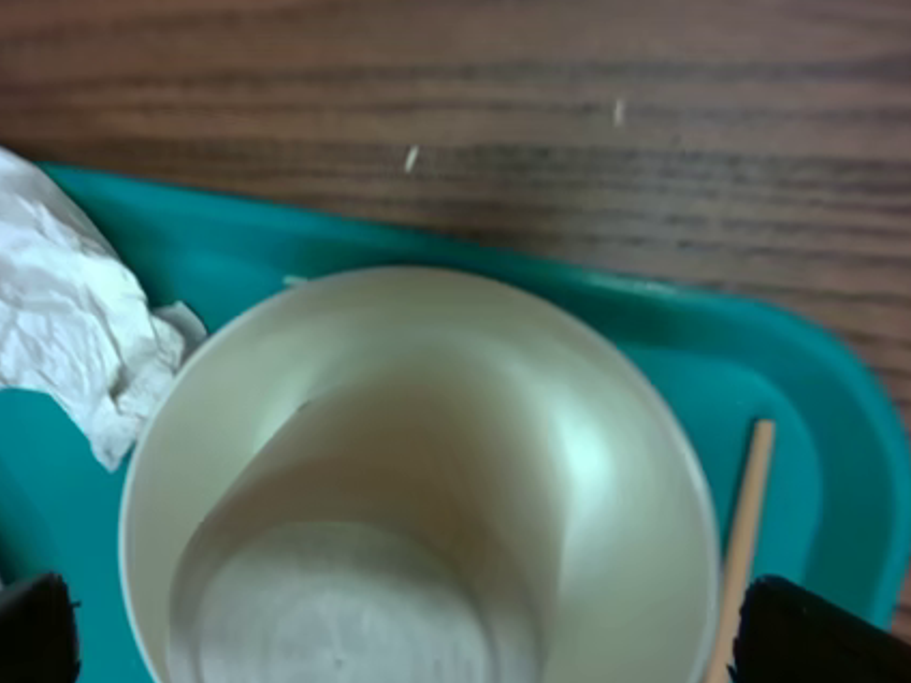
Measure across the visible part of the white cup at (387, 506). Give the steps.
Real size ≈ 11.4 cm
Edges: (123, 506), (710, 506)
Size in the image = 710 - 123 = 587 px
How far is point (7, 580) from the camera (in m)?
0.207
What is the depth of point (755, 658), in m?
0.091
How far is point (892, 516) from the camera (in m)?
0.153
